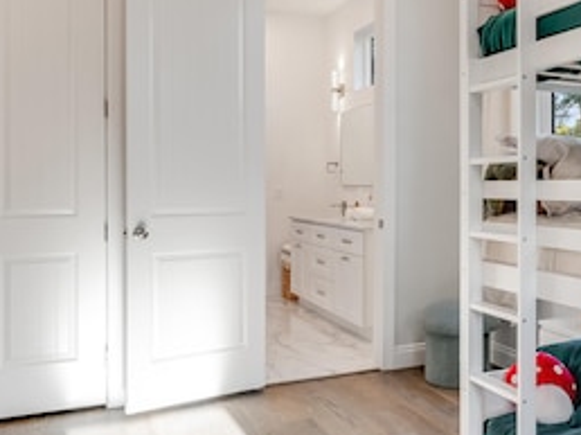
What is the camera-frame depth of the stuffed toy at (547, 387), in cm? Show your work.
Edge pixels: (485, 397), (576, 396)
True span parallel to the image plane ~ 32.5 cm
Span in the image = sqrt((576 - 485)**2 + (397 - 396)**2) = 91 px
Focal length ~ 650 px
Depth = focal length * true span / span in the image = 650 * 32.5 / 91 = 232.1 cm
